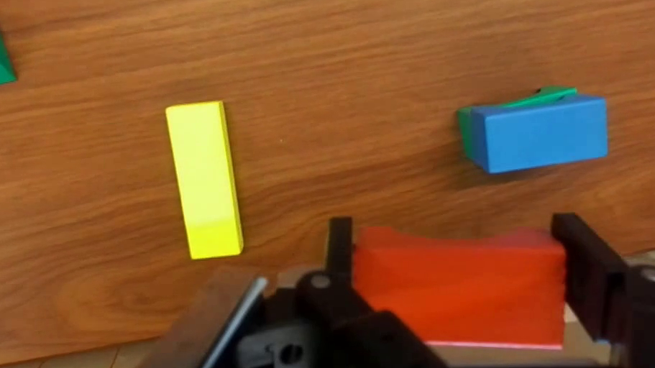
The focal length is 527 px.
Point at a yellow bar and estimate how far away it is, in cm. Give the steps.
Position in the image: (204, 179)
Edge pixels: (193, 102), (217, 257)
Span in pixels = √((217 − 193)² + (257 − 102)²) = 157 px
Real span ≈ 9.2 cm
Depth = focal length × real span / span in pixels = 527 × 9.2 / 157 = 30.9 cm
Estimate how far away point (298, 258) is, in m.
0.338
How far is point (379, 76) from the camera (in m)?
0.312
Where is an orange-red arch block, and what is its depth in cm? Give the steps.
Position in the image: (461, 290)
Edge pixels: (457, 345), (460, 239)
Span in pixels = √((460 − 457)² + (345 − 239)²) = 106 px
Real span ≈ 3.2 cm
Depth = focal length × real span / span in pixels = 527 × 3.2 / 106 = 15.9 cm
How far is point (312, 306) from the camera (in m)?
0.112
